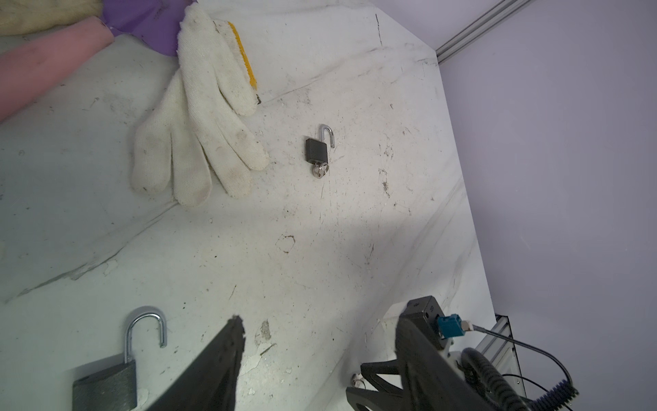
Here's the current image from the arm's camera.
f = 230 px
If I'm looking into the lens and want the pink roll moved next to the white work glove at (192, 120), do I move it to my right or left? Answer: left
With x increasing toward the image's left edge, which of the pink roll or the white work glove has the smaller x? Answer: the white work glove
